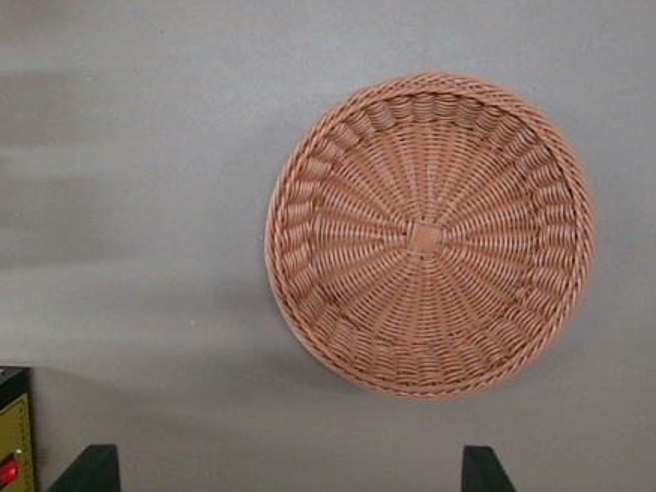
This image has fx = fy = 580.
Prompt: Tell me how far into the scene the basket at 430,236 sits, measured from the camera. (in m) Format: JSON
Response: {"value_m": 0.562}

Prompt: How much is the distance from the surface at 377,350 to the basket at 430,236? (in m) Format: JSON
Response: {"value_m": 0.122}

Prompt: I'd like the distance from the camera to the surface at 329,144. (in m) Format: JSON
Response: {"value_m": 0.532}

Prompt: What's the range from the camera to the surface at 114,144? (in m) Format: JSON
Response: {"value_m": 0.567}

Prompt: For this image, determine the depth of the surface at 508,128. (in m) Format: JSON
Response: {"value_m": 0.522}

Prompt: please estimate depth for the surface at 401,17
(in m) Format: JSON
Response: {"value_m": 0.548}

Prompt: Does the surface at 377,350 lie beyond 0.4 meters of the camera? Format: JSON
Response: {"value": true}

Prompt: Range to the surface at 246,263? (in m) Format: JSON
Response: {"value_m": 0.579}

